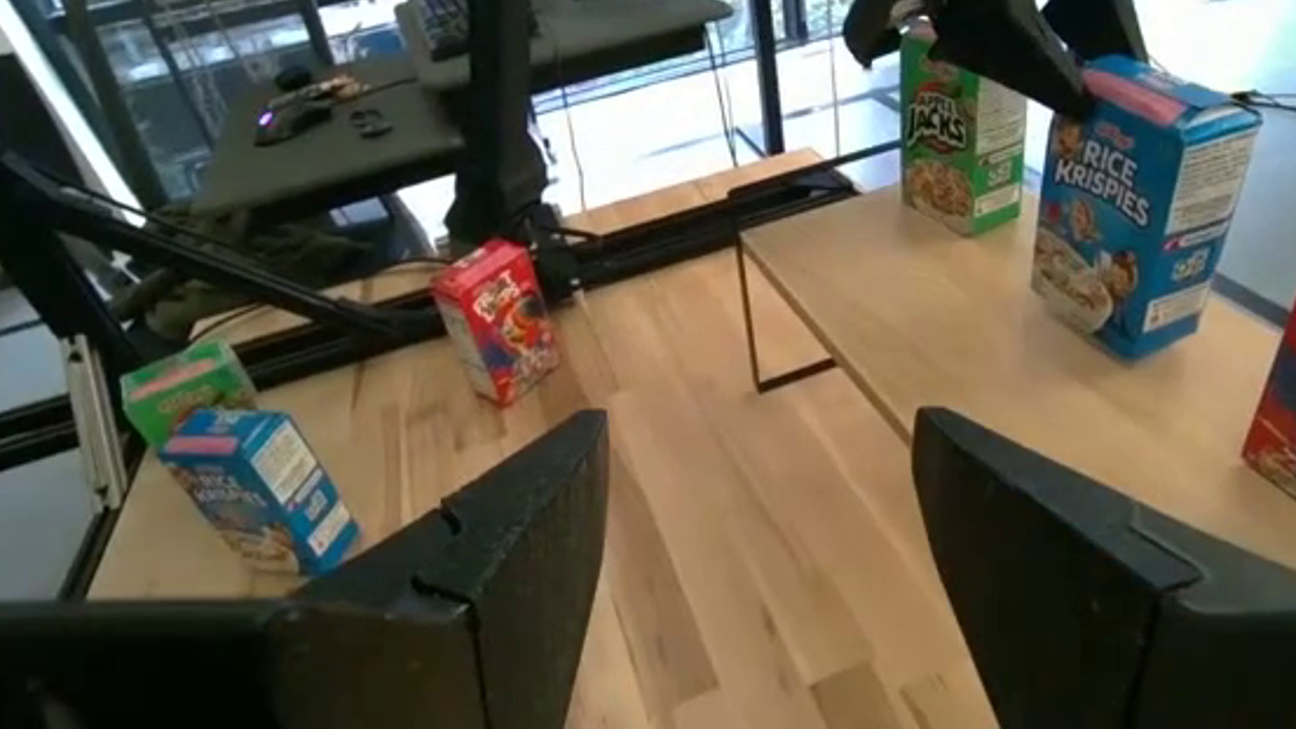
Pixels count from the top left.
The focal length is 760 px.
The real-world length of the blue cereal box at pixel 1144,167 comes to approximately 0.126 m.
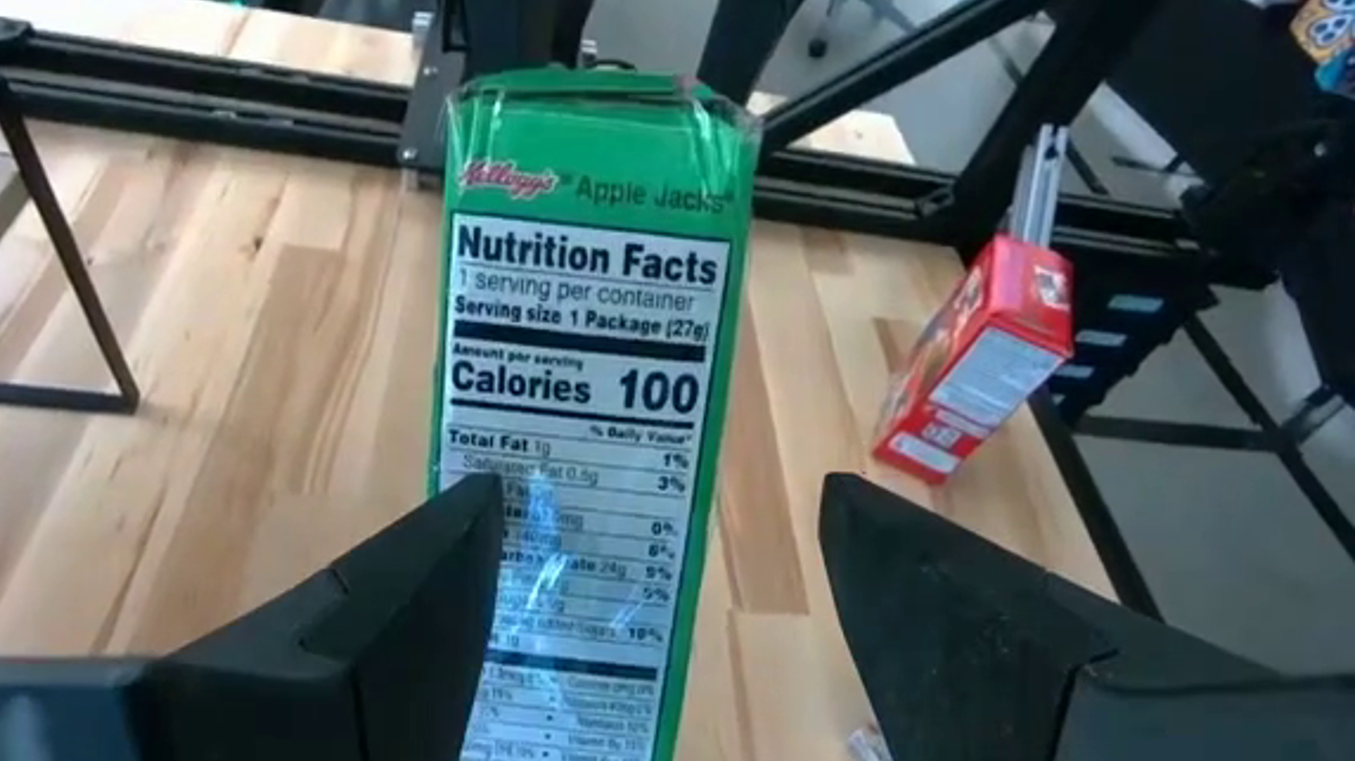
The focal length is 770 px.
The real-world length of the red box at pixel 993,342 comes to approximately 0.138 m.
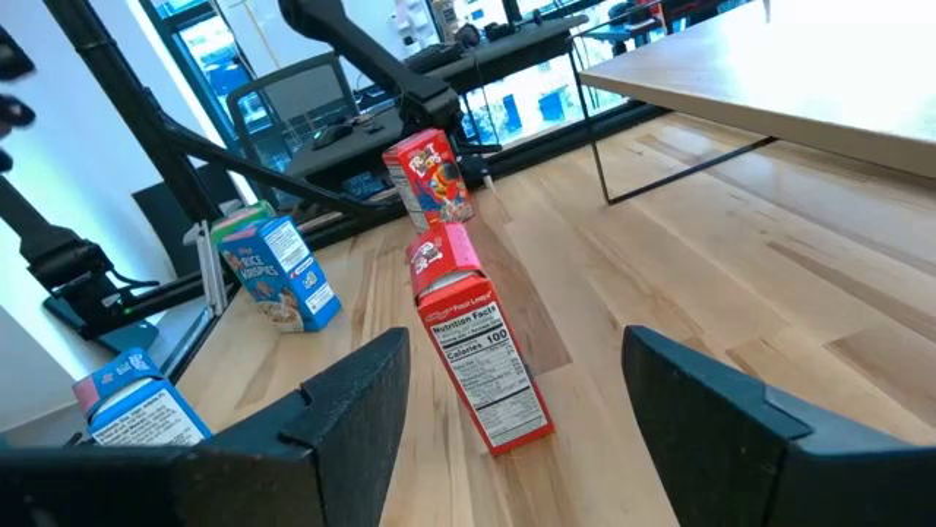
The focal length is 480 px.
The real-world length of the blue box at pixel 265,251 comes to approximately 0.128 m.
